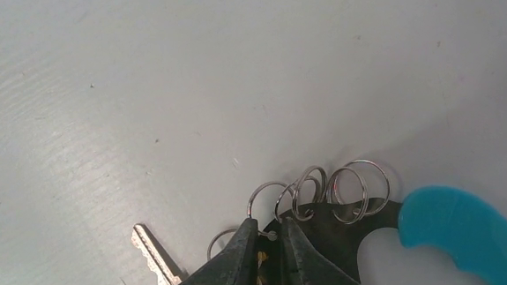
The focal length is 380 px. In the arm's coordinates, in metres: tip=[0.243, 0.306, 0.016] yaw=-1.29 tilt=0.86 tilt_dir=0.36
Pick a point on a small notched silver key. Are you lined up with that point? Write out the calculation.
Small notched silver key: pixel (161, 266)
Where the gripper would land if lowered straight down: (270, 221)
Offset right in the picture ≈ -0.047 m
Offset up in the picture ≈ -0.019 m
Picture right, in the arm's axes = (cos(yaw), sin(yaw)) = (cos(-1.29), sin(-1.29)) = (0.277, -0.961)
Picture up, in the arm's axes = (-sin(yaw), cos(yaw)) = (0.961, 0.277)
Move = offset right × picture right + offset up × picture up = -0.047 × (0.277, -0.961) + (-0.019) × (0.961, 0.277) = (-0.031, 0.040) m
Goal = tip + move = (0.243, 0.306) + (-0.031, 0.040) = (0.212, 0.346) m
Distance to move = √((-0.031)² + 0.040²) = 0.051 m
Lined up (within 0.02 m)? 0.051 ≥ 0.02, so no
